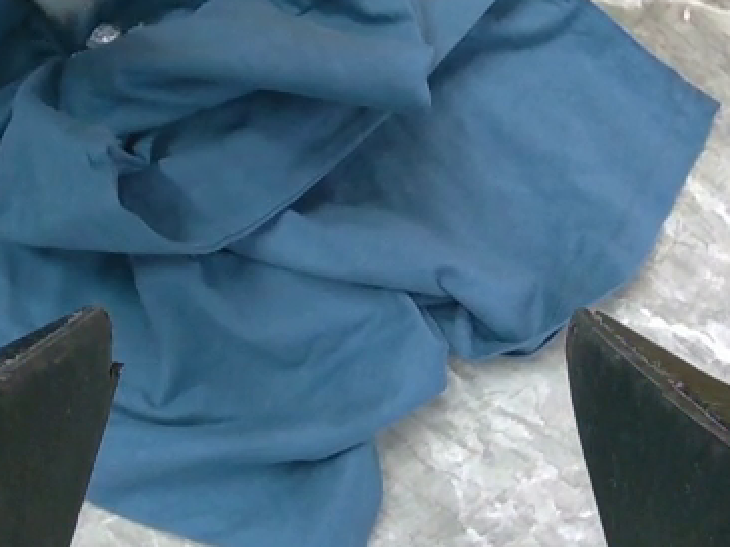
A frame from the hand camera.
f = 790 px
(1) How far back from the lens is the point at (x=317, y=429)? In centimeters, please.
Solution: 32.0
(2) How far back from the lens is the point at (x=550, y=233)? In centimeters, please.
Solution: 36.9
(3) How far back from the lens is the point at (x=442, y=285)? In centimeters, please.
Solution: 34.3
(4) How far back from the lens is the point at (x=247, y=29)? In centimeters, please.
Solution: 30.0
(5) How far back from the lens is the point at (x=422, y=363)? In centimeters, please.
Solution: 33.3
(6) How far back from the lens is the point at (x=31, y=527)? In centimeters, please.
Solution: 11.5
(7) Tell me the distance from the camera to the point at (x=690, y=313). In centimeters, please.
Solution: 37.8
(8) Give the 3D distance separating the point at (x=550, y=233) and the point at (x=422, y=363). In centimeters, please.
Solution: 9.2
